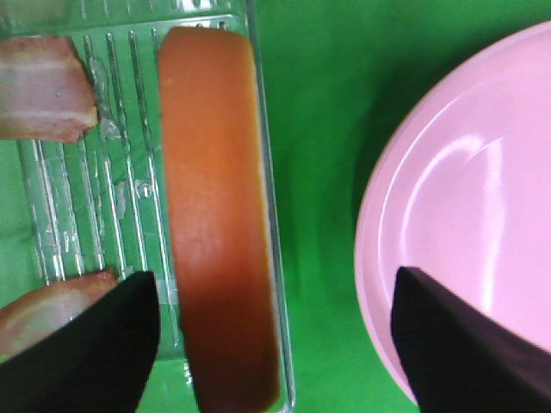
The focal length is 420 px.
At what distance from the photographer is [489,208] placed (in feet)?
0.697

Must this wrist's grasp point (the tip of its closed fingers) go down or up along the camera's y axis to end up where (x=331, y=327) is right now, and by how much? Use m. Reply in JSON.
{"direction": "down", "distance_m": 0.043}

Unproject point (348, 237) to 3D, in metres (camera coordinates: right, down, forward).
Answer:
(0.039, 0.026, 0.221)

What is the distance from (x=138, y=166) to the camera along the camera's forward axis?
0.712 ft

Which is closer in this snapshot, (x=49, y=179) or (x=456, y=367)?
(x=456, y=367)

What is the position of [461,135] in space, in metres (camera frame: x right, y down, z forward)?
(0.088, -0.025, 0.201)

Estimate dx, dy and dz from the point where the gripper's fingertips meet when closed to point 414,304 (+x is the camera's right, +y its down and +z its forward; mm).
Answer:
(34, -3, -16)

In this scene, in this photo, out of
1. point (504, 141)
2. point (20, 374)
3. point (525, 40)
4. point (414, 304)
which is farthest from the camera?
point (504, 141)

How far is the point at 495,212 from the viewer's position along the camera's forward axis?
0.698 ft

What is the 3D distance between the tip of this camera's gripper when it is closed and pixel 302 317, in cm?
11.5

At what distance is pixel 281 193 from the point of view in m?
0.218

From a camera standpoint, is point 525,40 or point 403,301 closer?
point 403,301

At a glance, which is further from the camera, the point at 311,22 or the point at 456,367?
the point at 311,22

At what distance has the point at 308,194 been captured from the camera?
21.8 cm

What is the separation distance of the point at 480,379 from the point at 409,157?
134 mm

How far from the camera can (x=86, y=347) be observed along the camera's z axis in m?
0.079

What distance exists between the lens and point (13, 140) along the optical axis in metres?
0.215

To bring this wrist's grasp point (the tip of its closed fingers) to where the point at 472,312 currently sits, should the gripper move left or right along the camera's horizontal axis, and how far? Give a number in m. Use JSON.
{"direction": "right", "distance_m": 0.042}

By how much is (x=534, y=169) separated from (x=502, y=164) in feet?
0.053

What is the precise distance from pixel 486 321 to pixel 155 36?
186 millimetres

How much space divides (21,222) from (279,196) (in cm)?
13.4

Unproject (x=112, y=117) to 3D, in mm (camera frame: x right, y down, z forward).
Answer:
(-81, -35, 213)

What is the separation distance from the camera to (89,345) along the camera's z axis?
0.080 meters

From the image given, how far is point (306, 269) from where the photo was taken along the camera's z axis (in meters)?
0.224

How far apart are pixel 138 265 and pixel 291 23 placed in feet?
0.476

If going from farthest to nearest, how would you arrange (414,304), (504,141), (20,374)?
1. (504,141)
2. (414,304)
3. (20,374)

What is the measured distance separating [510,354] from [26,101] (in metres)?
0.220
